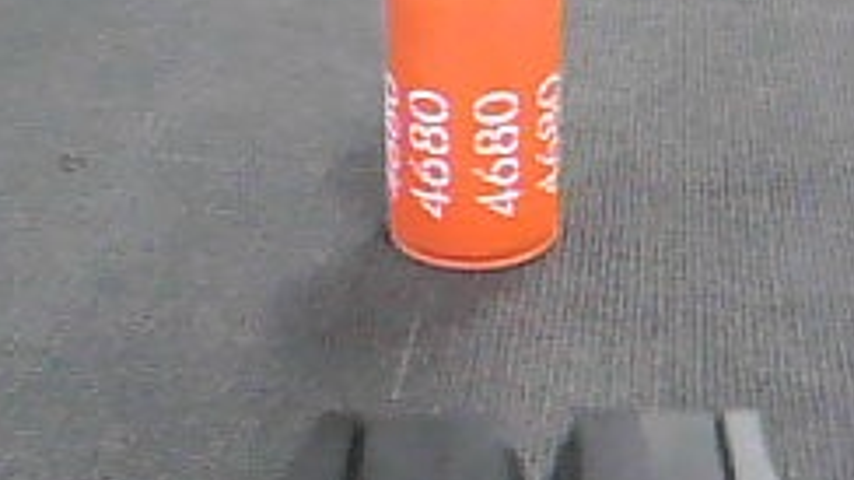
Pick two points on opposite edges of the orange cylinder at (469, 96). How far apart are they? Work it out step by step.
Real size ~ 4.4 cm
Endpoints: (386, 96), (561, 96)
Apparent size = 561 - 386 = 175 px
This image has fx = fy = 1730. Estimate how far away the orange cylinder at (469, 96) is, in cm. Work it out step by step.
Distance from the camera = focal length * real size / apparent size = 1730 * 4.4 / 175 = 43.5 cm
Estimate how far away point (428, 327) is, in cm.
41.6
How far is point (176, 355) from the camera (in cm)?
40.4
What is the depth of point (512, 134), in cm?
42.9
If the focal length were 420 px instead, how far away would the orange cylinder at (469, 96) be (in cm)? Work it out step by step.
Distance from the camera = focal length * real size / apparent size = 420 * 4.4 / 175 = 10.6 cm
